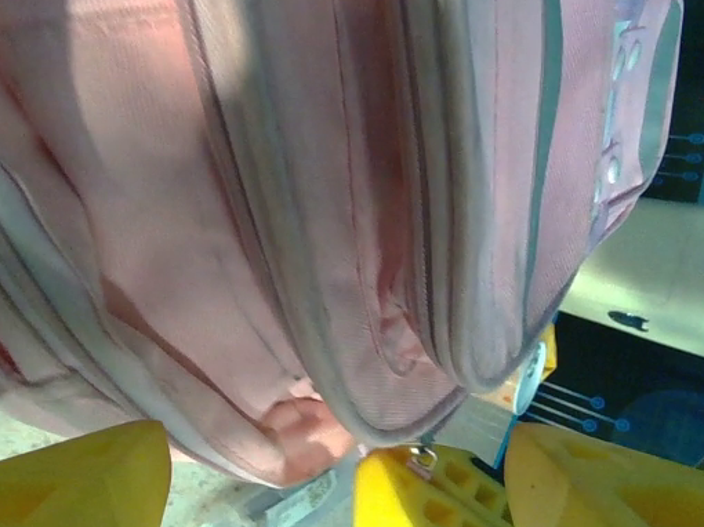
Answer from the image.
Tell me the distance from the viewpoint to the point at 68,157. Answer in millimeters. Around 100 mm.
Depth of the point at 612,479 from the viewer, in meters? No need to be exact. Around 0.07 m.
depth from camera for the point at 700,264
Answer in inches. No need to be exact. Around 21 in.
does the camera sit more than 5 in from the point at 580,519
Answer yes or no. No.
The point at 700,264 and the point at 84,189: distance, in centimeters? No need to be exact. Around 57 cm.
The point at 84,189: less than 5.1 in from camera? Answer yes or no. Yes.
